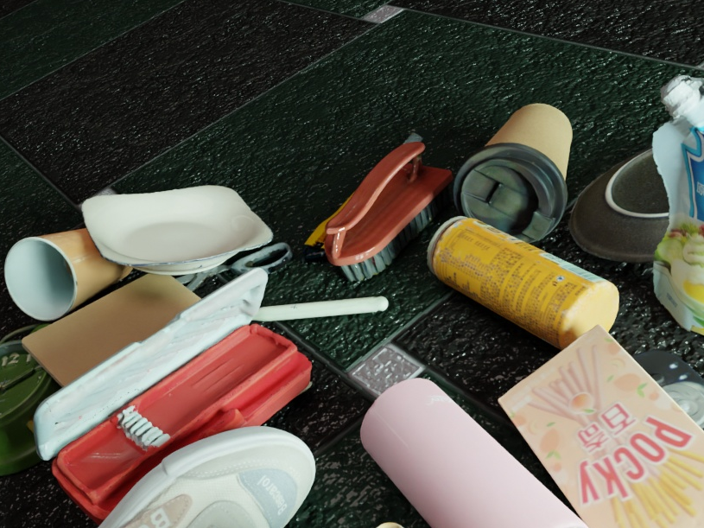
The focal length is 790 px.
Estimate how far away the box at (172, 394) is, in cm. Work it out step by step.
Edge pixels: (58, 484), (290, 340)
Physical size across the line of sight ≈ 19.2 cm
Size in pixels = √((290 − 58)² + (484 − 340)²) = 273 px
Depth = focal length × physical size ÷ size in pixels = 790 × 19.2 ÷ 273 = 55.6 cm
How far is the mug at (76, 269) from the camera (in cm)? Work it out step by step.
Edge pixels: (4, 276), (131, 268)
Physical size across the line of sight ≈ 12.3 cm
Size in pixels = √((131 − 4)² + (276 − 268)²) = 127 px
Depth = focal length × physical size ÷ size in pixels = 790 × 12.3 ÷ 127 = 76.5 cm
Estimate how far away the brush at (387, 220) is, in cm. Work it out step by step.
Edge pixels: (448, 169), (348, 279)
Physical size across the line of sight ≈ 13.4 cm
Size in pixels = √((448 − 348)² + (279 − 169)²) = 149 px
Depth = focal length × physical size ÷ size in pixels = 790 × 13.4 ÷ 149 = 71.0 cm
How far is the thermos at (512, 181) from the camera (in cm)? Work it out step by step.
Edge pixels: (532, 103), (531, 243)
Physical size across the line of sight ≈ 12.2 cm
Size in pixels = √((532 − 531)² + (243 − 103)²) = 140 px
Depth = focal length × physical size ÷ size in pixels = 790 × 12.2 ÷ 140 = 68.8 cm
